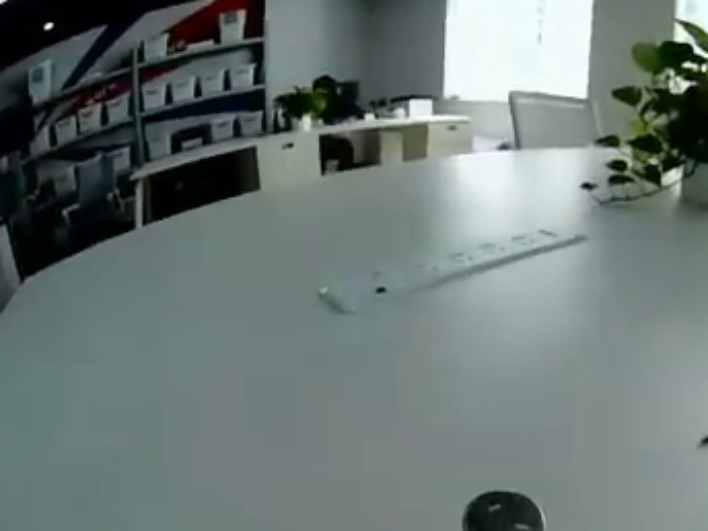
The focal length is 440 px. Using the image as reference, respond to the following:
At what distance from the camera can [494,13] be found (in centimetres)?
317.6

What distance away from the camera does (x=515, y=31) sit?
3.030 meters

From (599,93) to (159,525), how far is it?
2947mm

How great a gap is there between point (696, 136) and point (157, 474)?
786 mm

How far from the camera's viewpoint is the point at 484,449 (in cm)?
18.3

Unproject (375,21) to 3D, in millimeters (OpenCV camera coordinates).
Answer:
(27, -2960, 4721)

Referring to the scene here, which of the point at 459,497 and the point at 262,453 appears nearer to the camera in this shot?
the point at 459,497

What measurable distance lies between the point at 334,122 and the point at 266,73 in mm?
1759

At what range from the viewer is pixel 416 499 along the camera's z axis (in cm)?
16.3

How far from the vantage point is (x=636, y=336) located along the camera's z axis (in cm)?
24.9

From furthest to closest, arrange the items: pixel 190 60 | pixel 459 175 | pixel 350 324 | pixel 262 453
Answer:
pixel 190 60
pixel 459 175
pixel 350 324
pixel 262 453

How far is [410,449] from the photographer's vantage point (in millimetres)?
191

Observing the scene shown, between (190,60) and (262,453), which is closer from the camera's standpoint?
(262,453)

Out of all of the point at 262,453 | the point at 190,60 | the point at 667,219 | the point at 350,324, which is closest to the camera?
the point at 262,453

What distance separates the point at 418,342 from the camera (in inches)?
10.91

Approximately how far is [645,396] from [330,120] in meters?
3.469

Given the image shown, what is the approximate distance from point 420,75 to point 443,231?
4.196 meters

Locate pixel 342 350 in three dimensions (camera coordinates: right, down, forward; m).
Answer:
(-0.008, 0.055, 0.281)

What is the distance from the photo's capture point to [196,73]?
14.261 feet

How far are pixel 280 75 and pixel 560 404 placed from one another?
510.4 cm

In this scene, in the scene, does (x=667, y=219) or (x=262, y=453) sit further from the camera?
(x=667, y=219)

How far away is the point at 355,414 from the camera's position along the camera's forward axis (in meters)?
0.221

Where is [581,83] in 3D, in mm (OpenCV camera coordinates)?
(1458, -1377, 2604)
